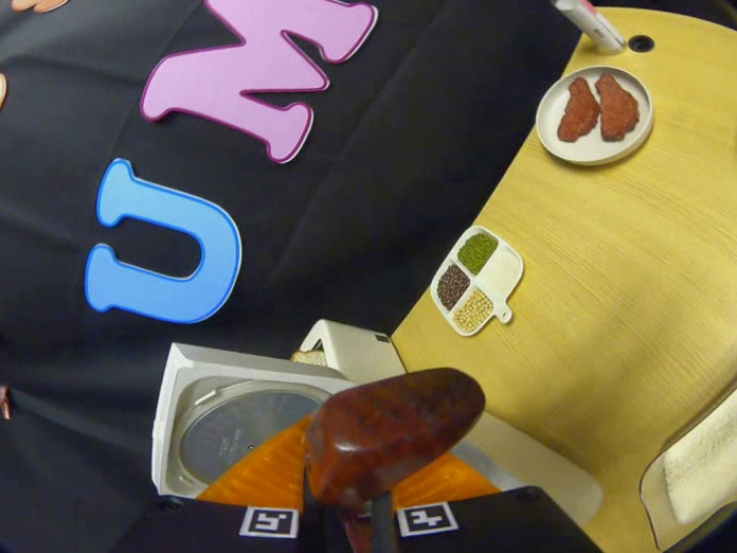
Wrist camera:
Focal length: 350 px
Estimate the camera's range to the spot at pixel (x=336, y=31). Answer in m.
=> 0.436 m.
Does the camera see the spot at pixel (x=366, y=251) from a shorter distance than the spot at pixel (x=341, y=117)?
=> No.
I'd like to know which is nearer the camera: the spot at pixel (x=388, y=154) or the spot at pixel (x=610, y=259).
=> The spot at pixel (x=610, y=259).
